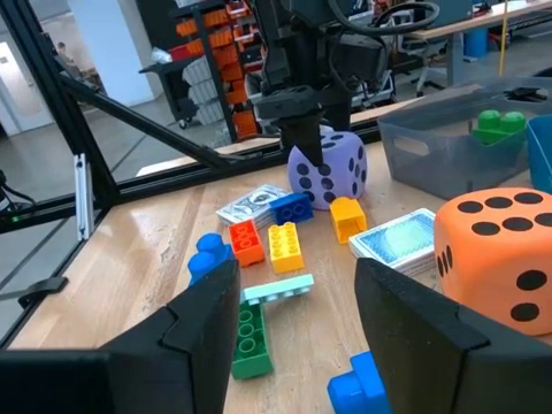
Should a planner that only sees the right half of the picture be able to grasp the big orange spotted die at pixel 515,248? yes
Pulling the big orange spotted die at pixel 515,248 to centre it in the picture: is the trailing edge its left or right side? right
Trimming the picture strip by strip from its top, does the green brick at pixel 252,355 survive longer than the purple spotted die at pixel 331,182? yes
Scanning upward from the bottom edge of the image, which of the purple spotted die at pixel 331,182 or the big orange spotted die at pixel 515,248 do you hit last? the purple spotted die
With two side-by-side cameras at this spot, which would have the smaller pixel offset between views: the purple spotted die at pixel 331,182 or the big orange spotted die at pixel 515,248? the purple spotted die
If the lens is focused on the purple spotted die at pixel 331,182, should I tell the photographer to turn the focus nearer or farther to sharpen the green brick at pixel 252,355? nearer
